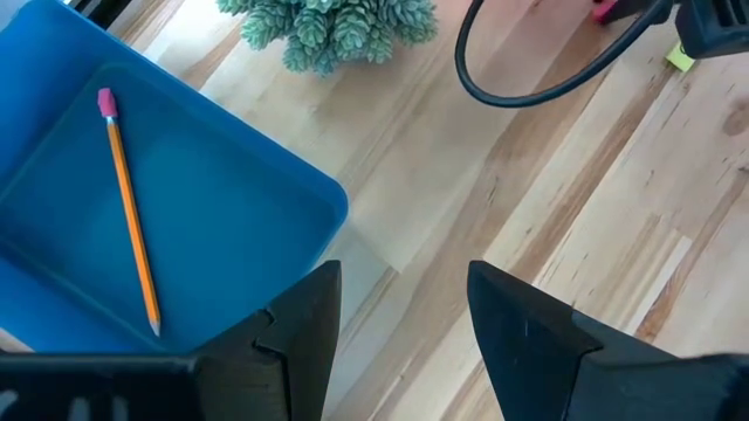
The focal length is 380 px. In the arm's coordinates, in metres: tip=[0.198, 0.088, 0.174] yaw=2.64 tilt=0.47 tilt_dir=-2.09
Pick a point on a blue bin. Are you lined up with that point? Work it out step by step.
Blue bin: pixel (177, 199)
Spot straight below the gripper: (389, 268)
Error right in the image ≈ -0.168 m
Error up in the image ≈ 0.054 m
Image right, in the arm's axes = (cos(yaw), sin(yaw)) = (cos(2.64), sin(2.64)) = (-0.877, 0.481)
Image up, in the arm's axes = (-sin(yaw), cos(yaw)) = (-0.481, -0.877)
Move = error right * image right + error up * image up = -0.168 * (-0.877, 0.481) + 0.054 * (-0.481, -0.877) = (0.121, -0.128) m
New position = tip + move = (0.198, 0.088) + (0.121, -0.128) = (0.319, -0.040) m
Length of the move = sqrt(0.121^2 + (-0.128)^2) = 0.176 m
Lined up (within 0.02 m)? 0.176 >= 0.02, so no
